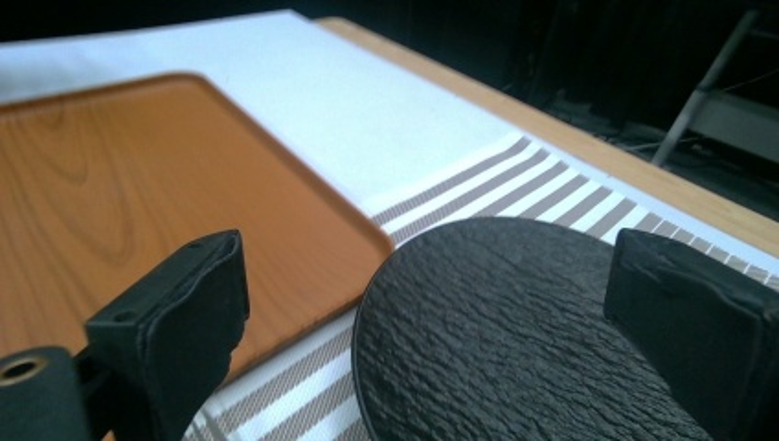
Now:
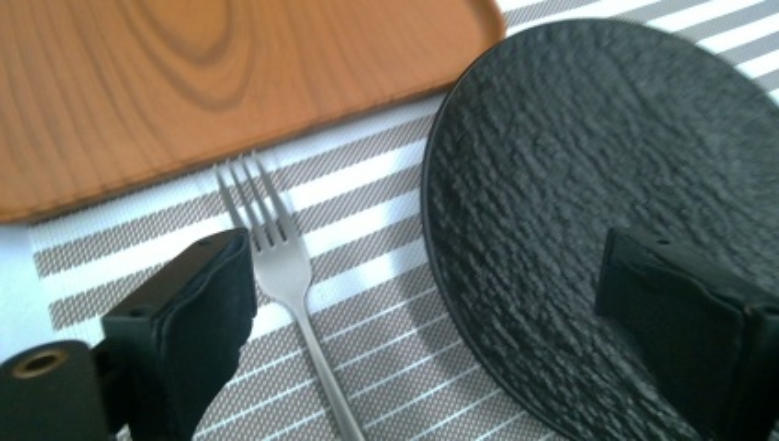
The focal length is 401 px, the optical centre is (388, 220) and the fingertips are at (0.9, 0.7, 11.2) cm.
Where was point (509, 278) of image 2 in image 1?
out of view
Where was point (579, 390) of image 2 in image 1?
out of view
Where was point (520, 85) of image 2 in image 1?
[417, 281]
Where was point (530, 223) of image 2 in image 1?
[463, 391]
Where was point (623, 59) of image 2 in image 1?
[487, 242]
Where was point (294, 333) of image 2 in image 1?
out of view
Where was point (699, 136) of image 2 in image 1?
[568, 279]
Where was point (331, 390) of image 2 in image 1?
out of view
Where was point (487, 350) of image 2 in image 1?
out of view
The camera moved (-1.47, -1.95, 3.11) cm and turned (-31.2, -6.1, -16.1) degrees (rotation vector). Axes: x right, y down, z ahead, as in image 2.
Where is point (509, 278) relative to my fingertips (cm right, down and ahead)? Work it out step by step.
In image 1: out of view, so can't triangulate
Depth by eye ~ 17.5 cm
Right of the camera = (x - centre x) * depth / focal length = (509 - 388) * 17.5 / 401 = 5.3 cm
Down from the camera = (y - centre y) * depth / focal length = (278 - 220) * 17.5 / 401 = 2.5 cm
From the fingertips = (right, down, depth) - fingertips = (5.3, 2.5, 17.5) - (0.9, 0.7, 11.2) = (4.4, 1.8, 6.3) cm
Would closing now pinch that exact spot? no
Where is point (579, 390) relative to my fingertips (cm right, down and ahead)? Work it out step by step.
In image 1: out of view, so can't triangulate
Depth by eye ~ 16.4 cm
Right of the camera = (x - centre x) * depth / focal length = (579 - 388) * 16.4 / 401 = 7.8 cm
Down from the camera = (y - centre y) * depth / focal length = (390 - 220) * 16.4 / 401 = 7.0 cm
From the fingertips = (right, down, depth) - fingertips = (7.8, 7.0, 16.4) - (0.9, 0.7, 11.2) = (6.9, 6.3, 5.2) cm
Would closing now pinch that exact spot? no
